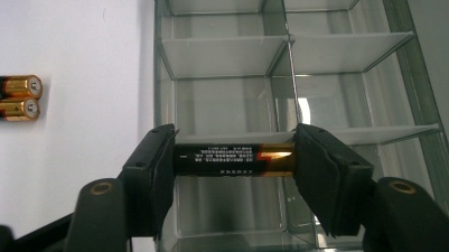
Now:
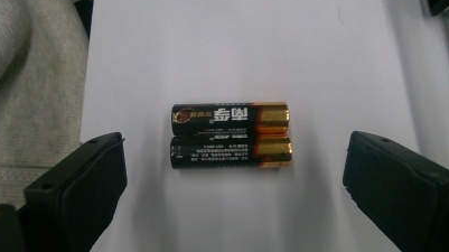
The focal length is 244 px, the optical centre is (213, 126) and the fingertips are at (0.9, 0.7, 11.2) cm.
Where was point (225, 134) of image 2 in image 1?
out of view
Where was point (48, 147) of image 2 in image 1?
out of view
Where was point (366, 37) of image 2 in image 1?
[119, 29]
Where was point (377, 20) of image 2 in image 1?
[130, 17]
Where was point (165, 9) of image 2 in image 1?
out of view
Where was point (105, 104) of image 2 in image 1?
out of view
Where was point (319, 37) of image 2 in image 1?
[85, 30]
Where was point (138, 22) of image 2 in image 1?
out of view
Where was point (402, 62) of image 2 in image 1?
[140, 47]
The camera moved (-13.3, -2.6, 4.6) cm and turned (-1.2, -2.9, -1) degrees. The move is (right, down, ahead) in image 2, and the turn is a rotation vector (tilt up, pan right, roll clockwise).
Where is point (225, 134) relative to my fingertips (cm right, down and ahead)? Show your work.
In image 1: out of view, so can't triangulate
Estimated depth: about 10.1 cm
Right of the camera = (x - centre x) * depth / focal length = (225 - 213) * 10.1 / 244 = 0.5 cm
Down from the camera = (y - centre y) * depth / focal length = (134 - 126) * 10.1 / 244 = 0.3 cm
From the fingertips = (right, down, depth) - fingertips = (0.5, 0.3, 10.1) - (0.9, 0.7, 11.2) = (-0.4, -0.4, -1.1) cm
Between the fingers? yes
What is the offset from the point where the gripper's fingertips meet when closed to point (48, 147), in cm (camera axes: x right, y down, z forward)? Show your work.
In image 1: out of view, so can't triangulate
Estimated depth: about 14.5 cm
Right of the camera = (x - centre x) * depth / focal length = (48 - 213) * 14.5 / 244 = -9.8 cm
Down from the camera = (y - centre y) * depth / focal length = (147 - 126) * 14.5 / 244 = 1.2 cm
From the fingertips = (right, down, depth) - fingertips = (-9.8, 1.2, 14.5) - (0.9, 0.7, 11.2) = (-10.7, 0.5, 3.3) cm
Between the fingers? no
